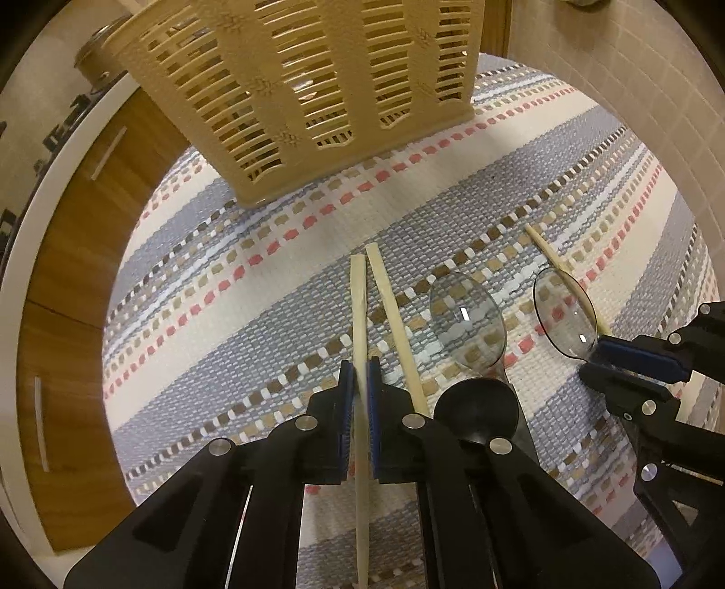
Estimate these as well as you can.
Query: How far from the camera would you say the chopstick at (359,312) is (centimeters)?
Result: Approximately 13.6 centimeters.
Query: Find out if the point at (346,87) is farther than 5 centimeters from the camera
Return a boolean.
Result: True
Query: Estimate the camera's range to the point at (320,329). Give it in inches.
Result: Estimated at 5.5 inches.
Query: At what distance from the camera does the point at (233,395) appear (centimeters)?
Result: I'd estimate 13.7 centimeters.
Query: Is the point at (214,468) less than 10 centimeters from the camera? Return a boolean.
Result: True
